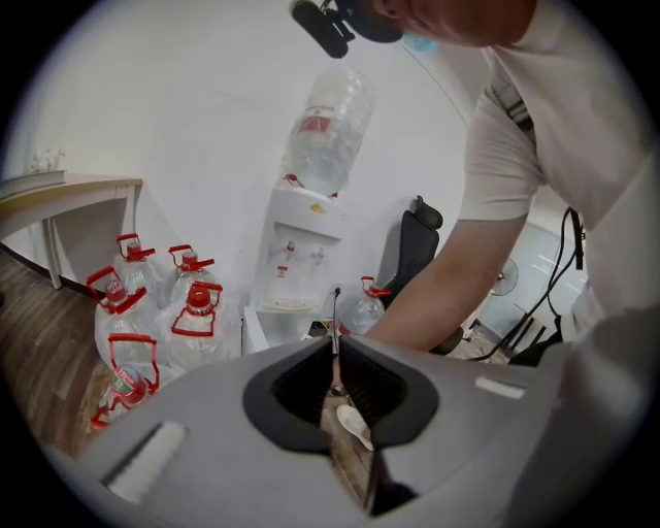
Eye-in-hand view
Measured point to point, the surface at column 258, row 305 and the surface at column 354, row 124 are 29.0in apart.
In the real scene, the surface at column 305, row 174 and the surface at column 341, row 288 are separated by 29.0in, point to point.
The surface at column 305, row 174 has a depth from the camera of 19.1in.
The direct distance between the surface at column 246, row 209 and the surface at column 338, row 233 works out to 17.2in.
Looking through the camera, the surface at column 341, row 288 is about 40.4in away.
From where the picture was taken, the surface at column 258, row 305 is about 21.0in away.
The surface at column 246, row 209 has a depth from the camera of 24.8in.
